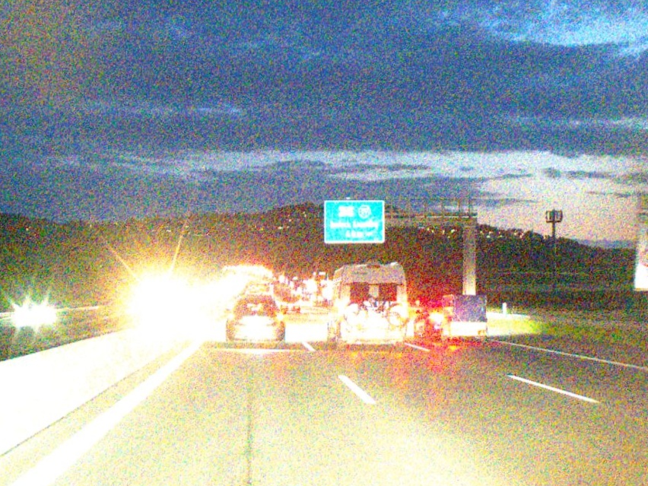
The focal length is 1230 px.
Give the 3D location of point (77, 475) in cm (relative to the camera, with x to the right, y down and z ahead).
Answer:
(-212, 191, 1045)

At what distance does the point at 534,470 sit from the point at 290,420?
500 cm

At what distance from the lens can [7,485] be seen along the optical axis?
978 centimetres

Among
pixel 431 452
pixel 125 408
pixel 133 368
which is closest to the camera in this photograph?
pixel 431 452

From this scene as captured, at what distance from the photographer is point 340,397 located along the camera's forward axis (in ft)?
63.4

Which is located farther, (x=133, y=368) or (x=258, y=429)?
(x=133, y=368)

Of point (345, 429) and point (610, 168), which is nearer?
point (345, 429)

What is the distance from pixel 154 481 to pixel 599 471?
13.5ft

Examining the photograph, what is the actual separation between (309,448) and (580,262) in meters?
34.8

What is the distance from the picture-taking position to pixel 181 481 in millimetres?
10352

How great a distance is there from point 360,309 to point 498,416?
18248 mm

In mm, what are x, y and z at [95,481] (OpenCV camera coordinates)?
(-1908, 1897, 10145)

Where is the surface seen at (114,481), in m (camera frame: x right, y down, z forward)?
(-1.75, 1.89, 10.12)

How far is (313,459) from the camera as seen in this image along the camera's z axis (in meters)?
11.9

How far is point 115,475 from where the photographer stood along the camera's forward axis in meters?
10.5

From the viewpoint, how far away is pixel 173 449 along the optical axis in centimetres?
1237

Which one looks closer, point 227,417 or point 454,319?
point 227,417

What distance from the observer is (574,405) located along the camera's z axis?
1846cm

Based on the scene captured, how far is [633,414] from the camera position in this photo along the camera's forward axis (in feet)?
55.8

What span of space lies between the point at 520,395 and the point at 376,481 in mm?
10387

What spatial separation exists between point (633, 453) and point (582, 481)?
2.31m

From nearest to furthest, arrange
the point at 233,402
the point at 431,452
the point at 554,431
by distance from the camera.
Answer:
the point at 431,452
the point at 554,431
the point at 233,402

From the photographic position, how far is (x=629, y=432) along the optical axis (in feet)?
47.9
